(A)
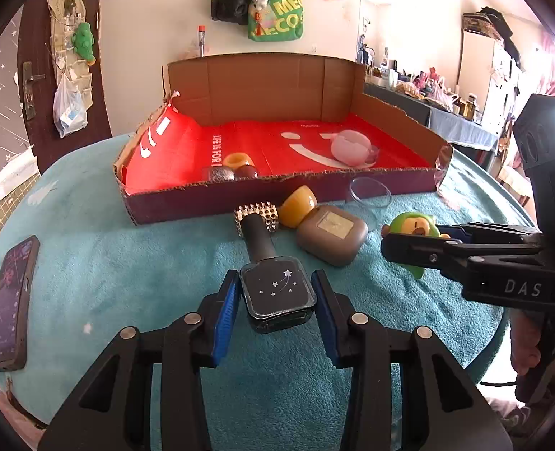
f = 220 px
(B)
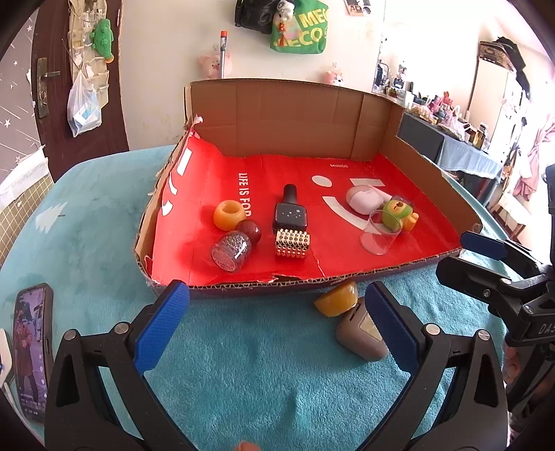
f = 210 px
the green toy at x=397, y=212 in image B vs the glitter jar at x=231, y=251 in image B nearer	glitter jar
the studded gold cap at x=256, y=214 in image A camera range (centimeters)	15.2
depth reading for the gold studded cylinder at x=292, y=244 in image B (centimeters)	18.9
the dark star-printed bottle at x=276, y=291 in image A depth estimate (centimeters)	10.3
